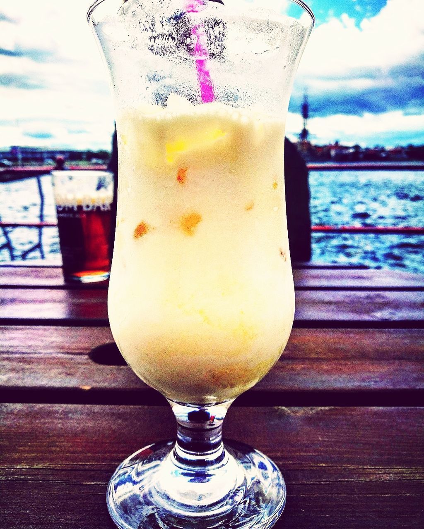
- From end to end, how long is the creamy drink at pixel column 201, row 249?
- About 11.9 centimeters
- From end to end, how long is the glass stem?
- About 2.9 centimeters
- I'd like to know the width of the creamy drink at pixel column 201, row 249.
- About 6.9 centimeters
- how far away is the creamy drink at pixel column 201, row 249 from the camera in this shot
- About 26.8 centimeters
- For a two-finger grasp, how wide is the glass stem?
- About 1.9 centimeters
